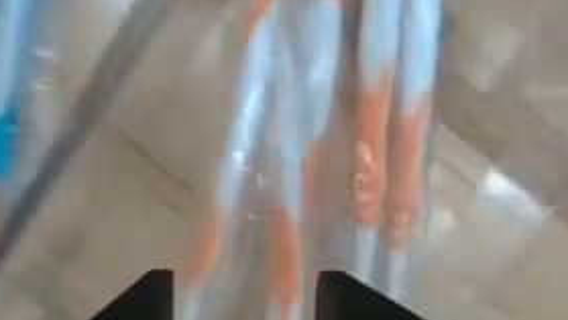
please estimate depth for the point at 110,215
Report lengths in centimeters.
It's 24.7 cm away.
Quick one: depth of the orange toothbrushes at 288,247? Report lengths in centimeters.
Roughly 25.7 cm.
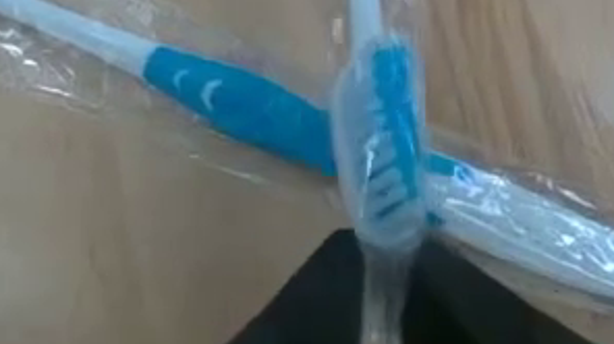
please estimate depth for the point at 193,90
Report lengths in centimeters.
It's 11.9 cm away.
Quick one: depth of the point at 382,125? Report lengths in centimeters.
Roughly 10.5 cm.
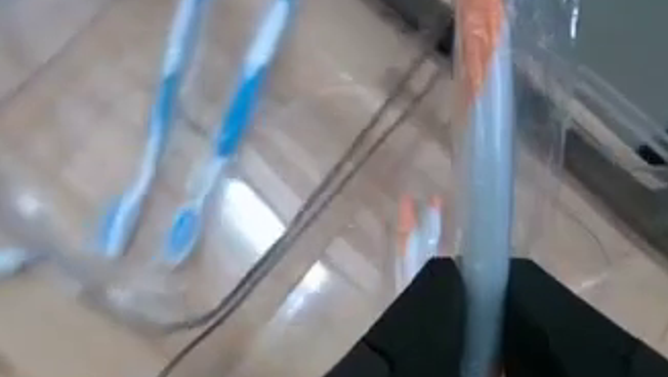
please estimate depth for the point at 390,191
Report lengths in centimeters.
It's 40.0 cm away.
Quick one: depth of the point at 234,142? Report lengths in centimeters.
Roughly 39.1 cm.
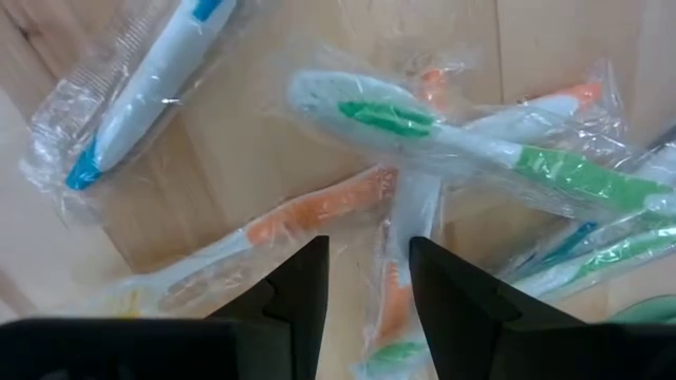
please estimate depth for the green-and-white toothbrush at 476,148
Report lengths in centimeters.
It's 9.4 cm away.
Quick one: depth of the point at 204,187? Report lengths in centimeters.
Roughly 10.3 cm.
